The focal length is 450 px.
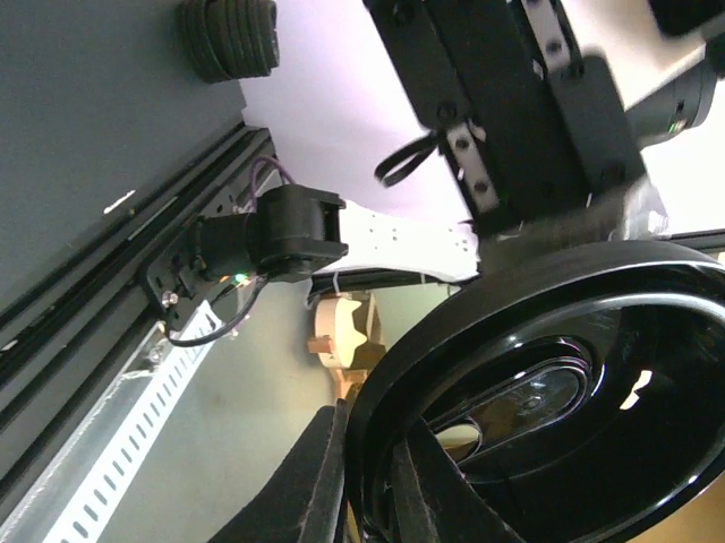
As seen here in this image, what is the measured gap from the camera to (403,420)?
79 millimetres

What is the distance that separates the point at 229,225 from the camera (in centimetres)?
43.5

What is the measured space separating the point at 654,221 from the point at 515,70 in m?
0.075

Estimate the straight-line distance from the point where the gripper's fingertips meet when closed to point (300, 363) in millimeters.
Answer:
661

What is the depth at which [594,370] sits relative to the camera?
3.99 inches

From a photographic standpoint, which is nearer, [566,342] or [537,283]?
[537,283]

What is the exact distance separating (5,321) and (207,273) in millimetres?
198

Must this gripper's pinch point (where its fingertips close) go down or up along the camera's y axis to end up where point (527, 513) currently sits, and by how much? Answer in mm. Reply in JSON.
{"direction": "down", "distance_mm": 28}

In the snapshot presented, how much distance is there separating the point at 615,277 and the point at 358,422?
0.049 m

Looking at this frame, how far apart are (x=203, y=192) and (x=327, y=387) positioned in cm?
50.8

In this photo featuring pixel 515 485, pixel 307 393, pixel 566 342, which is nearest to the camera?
pixel 566 342

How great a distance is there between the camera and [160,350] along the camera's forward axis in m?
0.384

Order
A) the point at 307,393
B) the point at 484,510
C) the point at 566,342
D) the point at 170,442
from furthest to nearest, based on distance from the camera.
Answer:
the point at 307,393 → the point at 170,442 → the point at 566,342 → the point at 484,510

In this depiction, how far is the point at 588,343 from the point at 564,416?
0.022 m

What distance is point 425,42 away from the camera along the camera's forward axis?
16.9 cm

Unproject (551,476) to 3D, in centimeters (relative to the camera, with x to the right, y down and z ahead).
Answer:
(4.9, 5.3, 11.5)

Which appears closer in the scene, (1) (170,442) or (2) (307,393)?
(1) (170,442)

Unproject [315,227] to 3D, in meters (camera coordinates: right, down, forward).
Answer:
(-0.044, -0.043, 0.405)

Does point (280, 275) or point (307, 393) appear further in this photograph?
point (307, 393)

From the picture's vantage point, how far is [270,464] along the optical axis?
58.5 cm

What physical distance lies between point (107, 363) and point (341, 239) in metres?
0.220

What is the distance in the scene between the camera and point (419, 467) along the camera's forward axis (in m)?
0.064

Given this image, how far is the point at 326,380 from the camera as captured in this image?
2.860 feet

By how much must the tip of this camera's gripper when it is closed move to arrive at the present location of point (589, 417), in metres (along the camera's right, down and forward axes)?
(0.055, 0.002, 0.014)

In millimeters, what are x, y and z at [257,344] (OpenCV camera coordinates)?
(-140, 92, 588)

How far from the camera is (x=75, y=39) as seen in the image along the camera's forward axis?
33.3cm

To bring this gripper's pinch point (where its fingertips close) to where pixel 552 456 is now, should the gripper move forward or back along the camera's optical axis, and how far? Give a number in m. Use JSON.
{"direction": "forward", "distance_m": 0.019}
